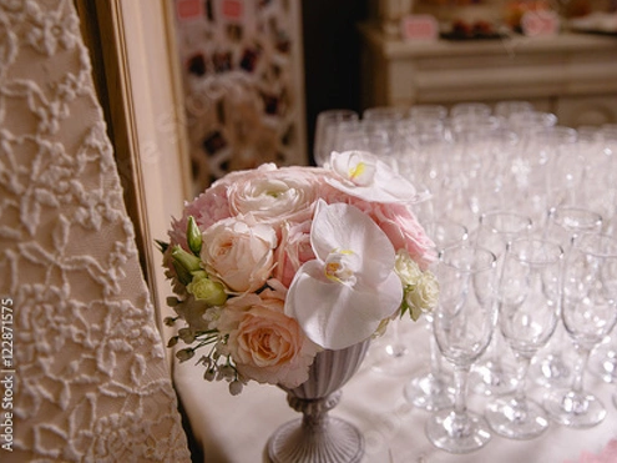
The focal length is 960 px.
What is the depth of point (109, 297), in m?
0.776
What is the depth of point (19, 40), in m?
0.700
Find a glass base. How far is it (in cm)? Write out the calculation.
Position in the image: (458, 432)
Opposite edges: (426, 428), (490, 434)
Apparent size = sqrt((490 - 426)^2 + (434 - 428)^2) = 64 px
True size: about 5.8 cm
Distance = focal length * true size / apparent size = 960 * 5.8 / 64 = 87.0 cm
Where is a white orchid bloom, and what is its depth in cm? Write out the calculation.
Position in the image: (344, 278)
Opposite edges: (334, 348), (354, 207)
Apparent size = sqrt((354 - 334)^2 + (348 - 207)^2) = 142 px
True size: about 10.6 cm
Distance = focal length * true size / apparent size = 960 * 10.6 / 142 = 71.7 cm
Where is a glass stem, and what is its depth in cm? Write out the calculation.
Position in the image: (461, 389)
Opposite edges: (460, 417), (461, 365)
Apparent size = sqrt((461 - 460)^2 + (417 - 365)^2) = 52 px
True size: about 4.7 cm
Distance = focal length * true size / apparent size = 960 * 4.7 / 52 = 86.8 cm
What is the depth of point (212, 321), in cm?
72.0
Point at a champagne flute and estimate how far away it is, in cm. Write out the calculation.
Position in the image: (464, 341)
Opposite edges: (456, 451), (469, 246)
Apparent size = sqrt((469 - 456)^2 + (451 - 246)^2) = 205 px
True size: about 18.2 cm
Distance = focal length * true size / apparent size = 960 * 18.2 / 205 = 85.2 cm
